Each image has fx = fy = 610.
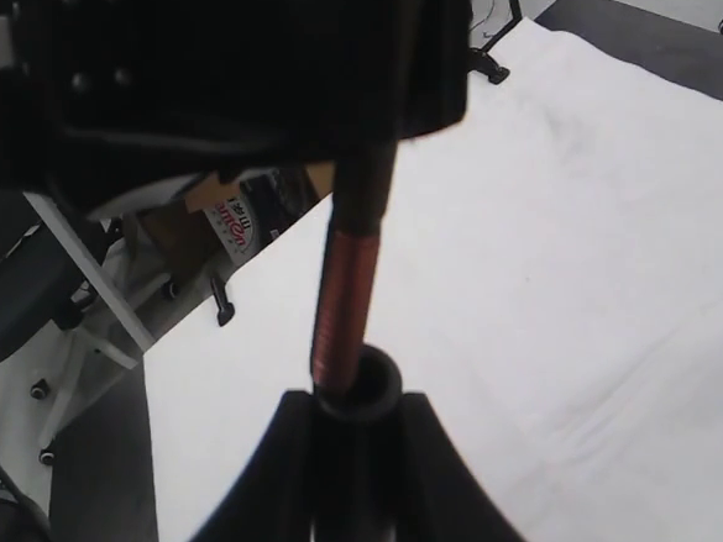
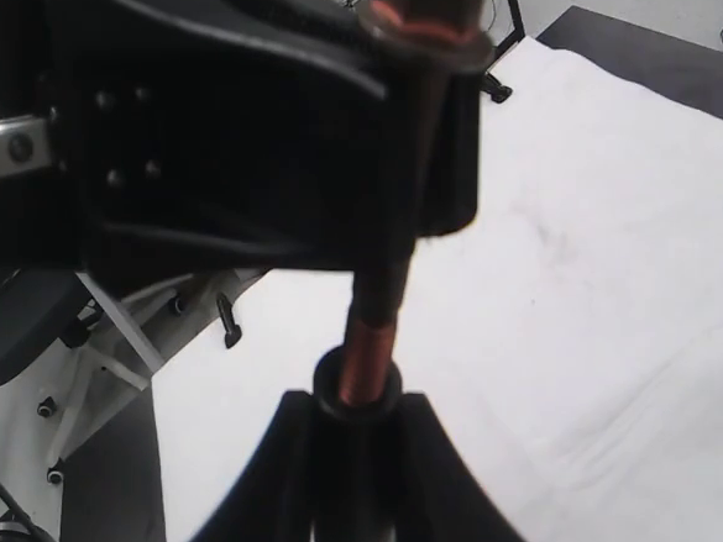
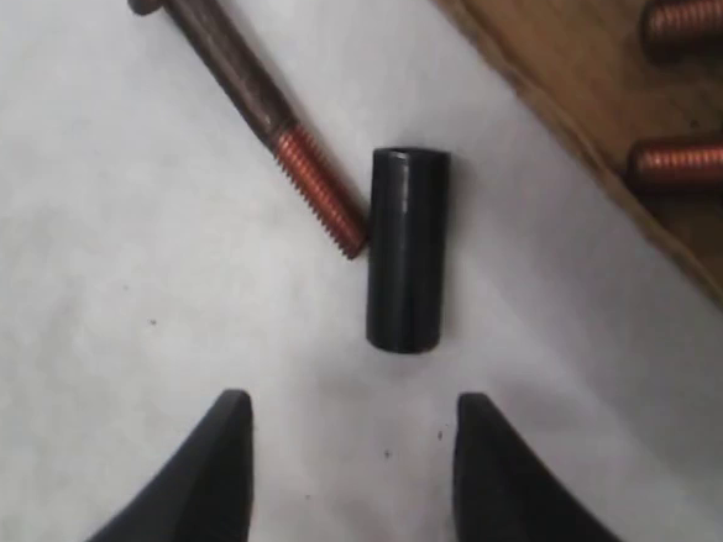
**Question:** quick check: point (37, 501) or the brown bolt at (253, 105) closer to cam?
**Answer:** the brown bolt at (253, 105)

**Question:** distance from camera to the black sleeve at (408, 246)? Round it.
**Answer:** 12 cm

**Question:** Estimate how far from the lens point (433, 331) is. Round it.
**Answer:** 13 cm

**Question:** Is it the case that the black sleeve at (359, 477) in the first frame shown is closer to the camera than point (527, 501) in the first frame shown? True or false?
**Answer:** true

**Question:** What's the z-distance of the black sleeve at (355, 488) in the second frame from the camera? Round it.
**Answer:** 11 cm

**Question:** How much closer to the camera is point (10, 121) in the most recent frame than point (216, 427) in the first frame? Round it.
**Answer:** 33 cm

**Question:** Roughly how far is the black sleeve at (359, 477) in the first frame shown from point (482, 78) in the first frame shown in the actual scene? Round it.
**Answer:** 52 cm

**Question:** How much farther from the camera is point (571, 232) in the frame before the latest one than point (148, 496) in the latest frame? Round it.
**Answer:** 34 cm

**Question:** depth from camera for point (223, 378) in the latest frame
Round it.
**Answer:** 16 cm

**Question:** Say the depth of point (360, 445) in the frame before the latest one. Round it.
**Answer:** 11 cm

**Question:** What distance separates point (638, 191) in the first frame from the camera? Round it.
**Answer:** 39 cm

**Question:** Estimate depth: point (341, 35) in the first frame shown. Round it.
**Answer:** 7 cm

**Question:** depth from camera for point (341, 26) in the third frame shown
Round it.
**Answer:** 13 cm

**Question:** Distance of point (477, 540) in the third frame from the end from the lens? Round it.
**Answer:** 7 cm

